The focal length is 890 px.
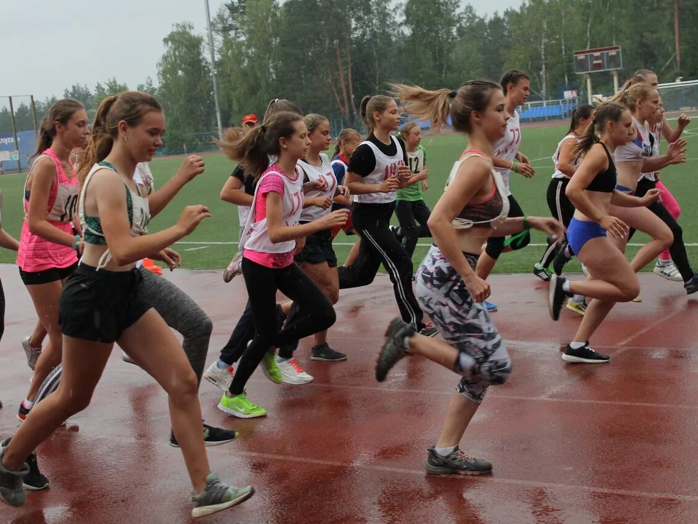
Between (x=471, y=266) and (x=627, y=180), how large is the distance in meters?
3.94

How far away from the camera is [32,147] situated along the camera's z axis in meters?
72.9

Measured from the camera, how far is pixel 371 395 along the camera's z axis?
244 inches

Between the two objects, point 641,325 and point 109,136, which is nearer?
point 109,136

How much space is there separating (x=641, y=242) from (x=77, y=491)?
9.07m

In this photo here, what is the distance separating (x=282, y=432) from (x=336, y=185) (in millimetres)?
2385

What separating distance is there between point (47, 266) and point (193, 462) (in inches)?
95.4

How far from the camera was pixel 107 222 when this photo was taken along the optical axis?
3888 mm

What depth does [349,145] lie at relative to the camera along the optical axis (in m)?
8.98

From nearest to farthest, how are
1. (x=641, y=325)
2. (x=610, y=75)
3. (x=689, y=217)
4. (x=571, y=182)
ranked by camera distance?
(x=571, y=182)
(x=641, y=325)
(x=689, y=217)
(x=610, y=75)

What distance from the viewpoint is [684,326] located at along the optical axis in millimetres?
7378

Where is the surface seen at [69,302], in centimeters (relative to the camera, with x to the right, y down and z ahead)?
(-127, 18, 409)

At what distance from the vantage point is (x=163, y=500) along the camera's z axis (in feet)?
14.8

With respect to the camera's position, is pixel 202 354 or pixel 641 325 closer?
pixel 202 354

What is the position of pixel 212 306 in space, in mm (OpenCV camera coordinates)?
(-1530, 503, 10060)

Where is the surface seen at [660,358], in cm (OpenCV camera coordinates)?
(227, 70, 647)

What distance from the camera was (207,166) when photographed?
50115 mm

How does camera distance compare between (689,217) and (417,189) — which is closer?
(417,189)

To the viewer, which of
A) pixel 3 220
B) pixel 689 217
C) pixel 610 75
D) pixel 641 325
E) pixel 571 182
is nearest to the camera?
pixel 571 182

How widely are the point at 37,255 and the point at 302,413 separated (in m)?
2.05

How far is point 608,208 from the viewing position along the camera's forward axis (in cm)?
673

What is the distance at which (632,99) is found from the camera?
7.80 meters

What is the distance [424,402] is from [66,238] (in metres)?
2.49
